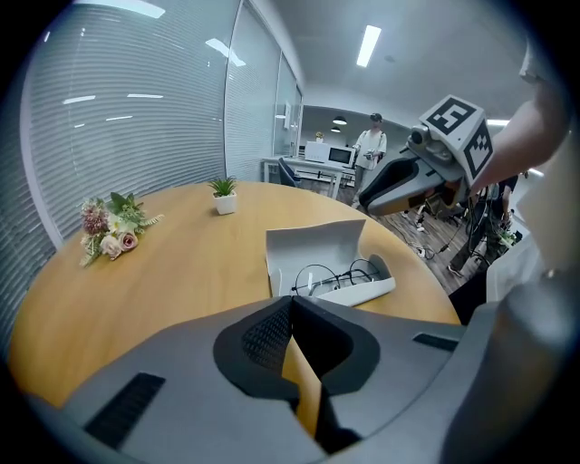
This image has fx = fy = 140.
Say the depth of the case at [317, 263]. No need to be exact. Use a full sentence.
The distance from the camera to the case at [317, 263] is 0.20 m.
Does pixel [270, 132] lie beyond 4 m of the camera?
No
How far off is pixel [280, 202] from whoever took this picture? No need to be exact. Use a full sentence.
The depth of pixel [280, 202] is 0.41 m.
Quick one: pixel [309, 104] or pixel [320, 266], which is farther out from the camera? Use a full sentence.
Of pixel [320, 266] and pixel [309, 104], the more distant from the viewpoint is pixel [309, 104].
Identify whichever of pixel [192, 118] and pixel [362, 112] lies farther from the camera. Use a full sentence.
Seen from the camera, of pixel [192, 118] and pixel [362, 112] the further one is pixel [362, 112].
